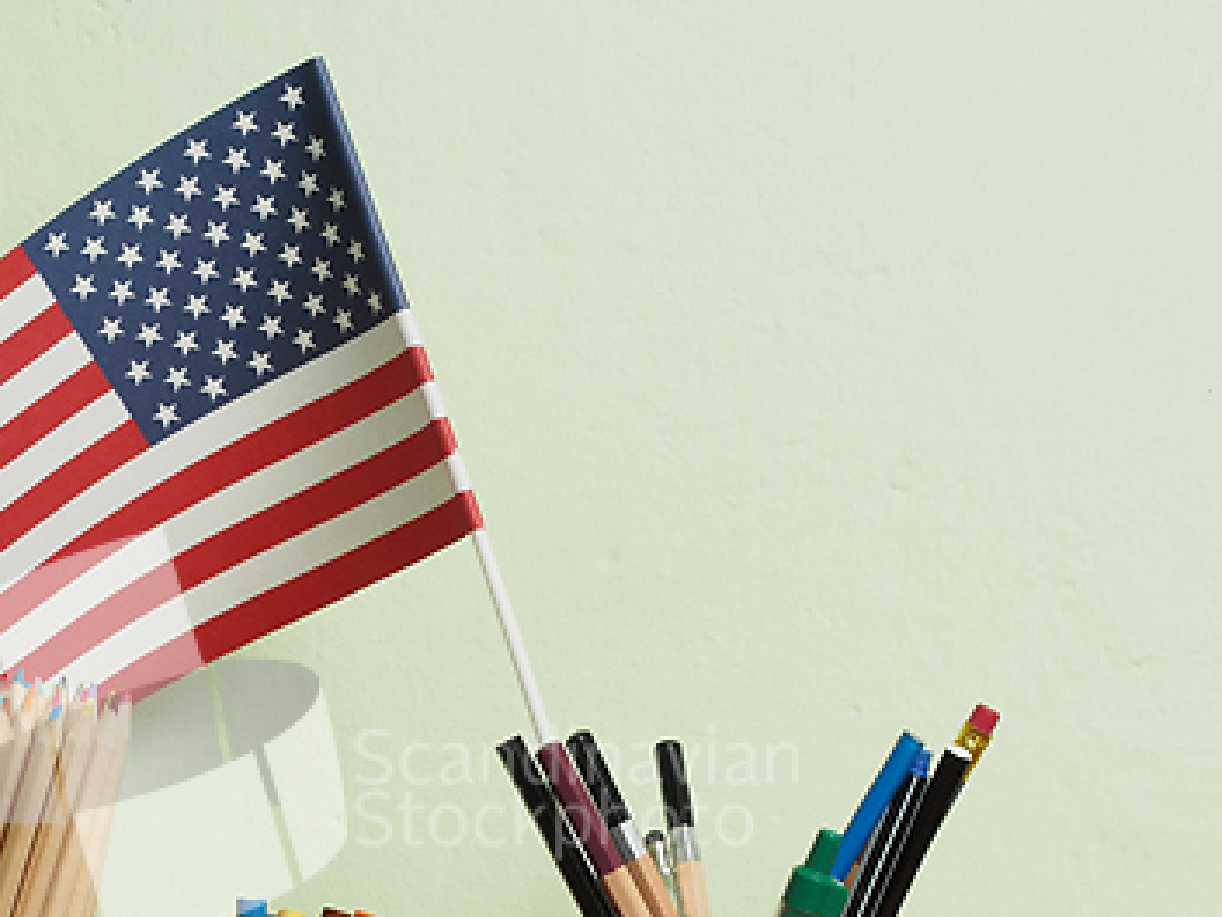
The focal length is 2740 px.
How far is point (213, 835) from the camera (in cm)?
82.9
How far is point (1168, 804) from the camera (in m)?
0.83
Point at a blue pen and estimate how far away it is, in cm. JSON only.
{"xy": [876, 804], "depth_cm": 76.0}
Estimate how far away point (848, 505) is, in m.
0.83
